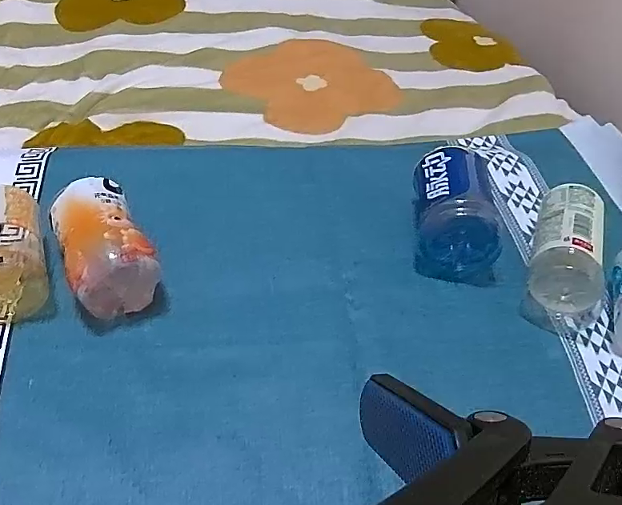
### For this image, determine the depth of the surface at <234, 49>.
roughly 998 millimetres

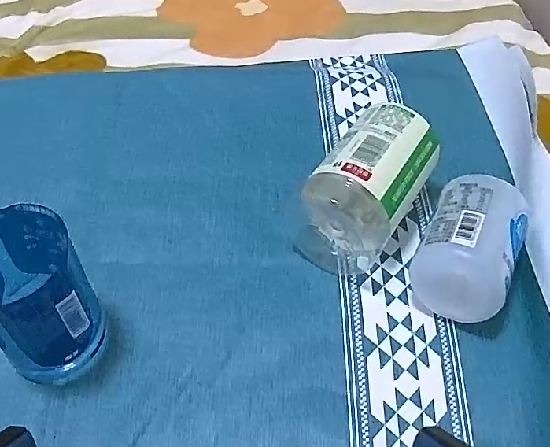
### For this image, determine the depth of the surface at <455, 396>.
roughly 316 millimetres

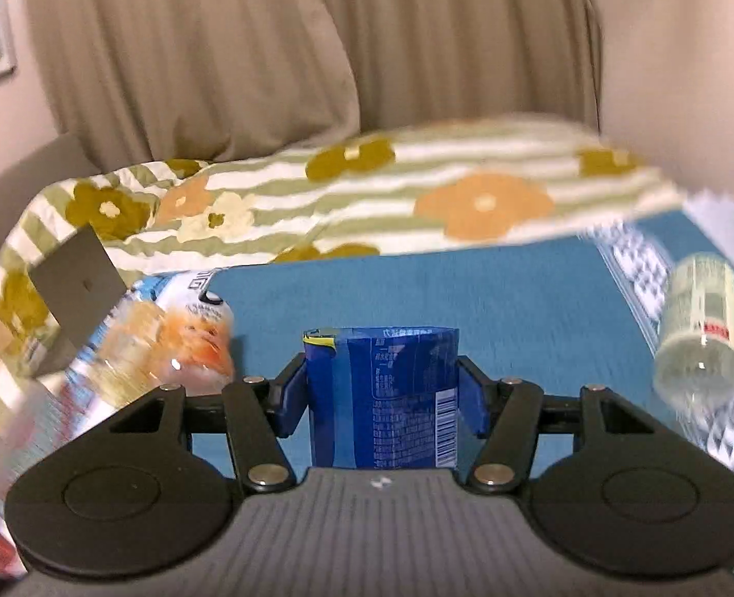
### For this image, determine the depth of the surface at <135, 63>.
roughly 1086 millimetres

